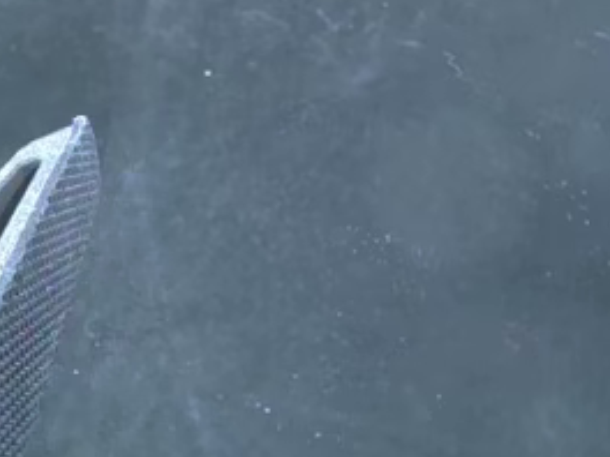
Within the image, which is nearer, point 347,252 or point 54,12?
point 347,252

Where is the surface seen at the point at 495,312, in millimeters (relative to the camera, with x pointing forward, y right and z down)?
(326, 83, 36)

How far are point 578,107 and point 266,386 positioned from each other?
0.195 meters

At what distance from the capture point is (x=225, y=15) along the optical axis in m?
0.355

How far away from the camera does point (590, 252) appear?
1.101ft

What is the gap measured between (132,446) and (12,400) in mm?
220

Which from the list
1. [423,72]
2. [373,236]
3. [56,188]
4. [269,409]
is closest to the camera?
[56,188]

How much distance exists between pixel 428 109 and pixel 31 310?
0.272 m

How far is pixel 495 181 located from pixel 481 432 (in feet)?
0.363

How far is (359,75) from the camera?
1.152 feet

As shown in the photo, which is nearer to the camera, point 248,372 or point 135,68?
point 248,372

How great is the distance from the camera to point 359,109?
34.6 centimetres

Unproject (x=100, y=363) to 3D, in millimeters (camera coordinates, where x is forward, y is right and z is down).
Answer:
(311, -84, 55)

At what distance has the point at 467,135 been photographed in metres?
0.347

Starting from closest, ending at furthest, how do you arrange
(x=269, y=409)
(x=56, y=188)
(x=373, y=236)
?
1. (x=56, y=188)
2. (x=269, y=409)
3. (x=373, y=236)

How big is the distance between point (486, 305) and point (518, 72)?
0.115 meters

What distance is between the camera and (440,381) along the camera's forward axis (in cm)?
31.8

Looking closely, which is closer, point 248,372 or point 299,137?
point 248,372

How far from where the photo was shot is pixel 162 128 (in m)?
0.339

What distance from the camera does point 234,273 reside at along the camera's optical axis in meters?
0.324

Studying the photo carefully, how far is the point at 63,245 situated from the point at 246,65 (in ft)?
0.814

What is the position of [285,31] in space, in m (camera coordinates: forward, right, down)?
(0.355, -0.009, -0.095)

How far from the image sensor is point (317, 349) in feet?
1.044
